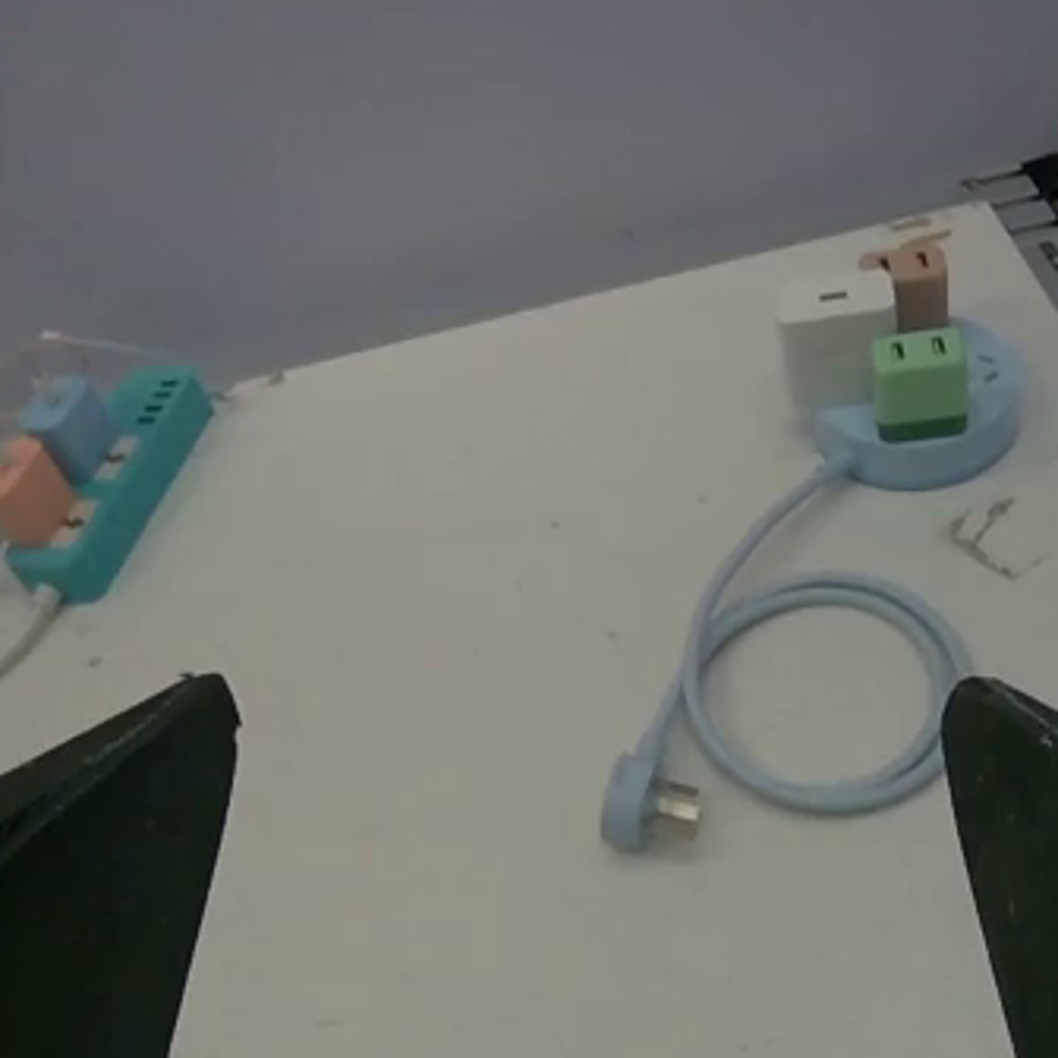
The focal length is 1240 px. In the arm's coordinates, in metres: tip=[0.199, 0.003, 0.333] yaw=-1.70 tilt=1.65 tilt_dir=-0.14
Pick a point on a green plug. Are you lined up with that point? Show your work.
Green plug: pixel (921, 382)
Spot straight below the gripper: below the picture
Error right in the picture ≈ 0.094 m
Error up in the picture ≈ 0.354 m
Picture right, in the arm's axes = (cos(yaw), sin(yaw)) = (cos(-1.70), sin(-1.70)) = (-0.129, -0.992)
Picture up, in the arm's axes = (-sin(yaw), cos(yaw)) = (0.992, -0.129)
Move = error right × picture right + error up × picture up = 0.094 × (-0.129, -0.992) + 0.354 × (0.992, -0.129) = (0.339, -0.139) m
New position = tip + move = (0.199, 0.003) + (0.339, -0.139) = (0.538, -0.136) m
Length of the move = √(0.339² + (-0.139)²) = 0.366 m
Lined up (within 0.02 m)? 0.366 ≥ 0.02, so no
